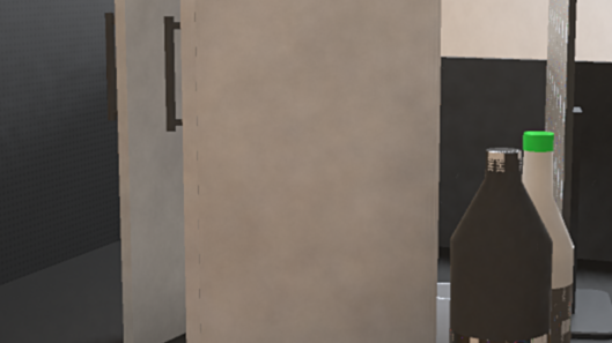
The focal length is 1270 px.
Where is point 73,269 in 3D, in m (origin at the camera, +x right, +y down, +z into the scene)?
(-0.358, 0.151, 1.977)

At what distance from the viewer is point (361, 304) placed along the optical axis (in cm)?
127.7

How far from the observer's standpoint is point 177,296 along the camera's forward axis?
1605 millimetres

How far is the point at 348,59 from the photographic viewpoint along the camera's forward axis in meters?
1.237

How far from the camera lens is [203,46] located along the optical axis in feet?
4.051

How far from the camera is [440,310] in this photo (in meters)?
1.473

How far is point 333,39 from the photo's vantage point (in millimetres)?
1234

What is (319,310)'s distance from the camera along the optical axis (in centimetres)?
127.8

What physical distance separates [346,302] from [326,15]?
28.6cm

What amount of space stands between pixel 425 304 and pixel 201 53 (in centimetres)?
33.4

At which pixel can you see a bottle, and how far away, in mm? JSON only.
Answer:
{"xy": [500, 325], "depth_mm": 1063}

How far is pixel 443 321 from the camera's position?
4.835 feet

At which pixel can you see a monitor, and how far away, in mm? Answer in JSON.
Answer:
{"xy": [588, 303], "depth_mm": 1727}

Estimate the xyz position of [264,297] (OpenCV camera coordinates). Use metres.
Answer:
(-0.042, 0.126, 1.275)

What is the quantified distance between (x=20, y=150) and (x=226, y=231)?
73.4cm

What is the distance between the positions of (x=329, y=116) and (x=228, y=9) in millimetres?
141
